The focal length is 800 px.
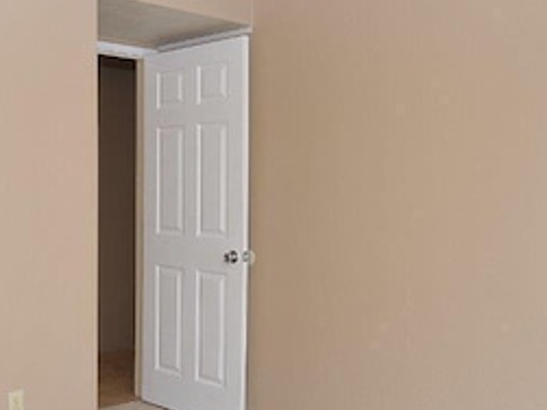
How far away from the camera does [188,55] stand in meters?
4.47

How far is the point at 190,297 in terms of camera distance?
450 centimetres

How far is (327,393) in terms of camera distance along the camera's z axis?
13.0ft

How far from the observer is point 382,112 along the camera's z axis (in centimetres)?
376

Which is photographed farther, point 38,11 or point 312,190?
point 312,190

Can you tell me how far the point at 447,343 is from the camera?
11.6ft

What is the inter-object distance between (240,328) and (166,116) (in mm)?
1293

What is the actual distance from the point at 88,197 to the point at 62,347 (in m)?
0.69

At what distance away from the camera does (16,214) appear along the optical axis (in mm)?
3266

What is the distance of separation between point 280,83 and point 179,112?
25.3 inches

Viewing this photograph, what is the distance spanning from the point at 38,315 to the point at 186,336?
51.6 inches

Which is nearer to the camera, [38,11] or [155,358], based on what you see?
[38,11]

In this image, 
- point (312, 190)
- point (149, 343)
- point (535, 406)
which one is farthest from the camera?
point (149, 343)

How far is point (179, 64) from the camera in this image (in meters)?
4.52

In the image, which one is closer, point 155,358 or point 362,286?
point 362,286

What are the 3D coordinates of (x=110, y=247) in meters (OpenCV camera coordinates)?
(-1.30, 0.34, 6.25)

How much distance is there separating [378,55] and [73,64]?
138 cm

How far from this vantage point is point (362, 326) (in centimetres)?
383

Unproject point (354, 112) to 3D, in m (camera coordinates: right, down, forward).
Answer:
(0.36, -0.43, 3.87)

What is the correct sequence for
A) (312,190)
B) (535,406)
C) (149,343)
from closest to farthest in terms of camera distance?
(535,406) → (312,190) → (149,343)

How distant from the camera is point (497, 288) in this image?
3.40 metres

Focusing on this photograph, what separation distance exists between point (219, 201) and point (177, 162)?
0.40 meters

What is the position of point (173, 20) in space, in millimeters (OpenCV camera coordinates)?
(-523, -946, 4135)
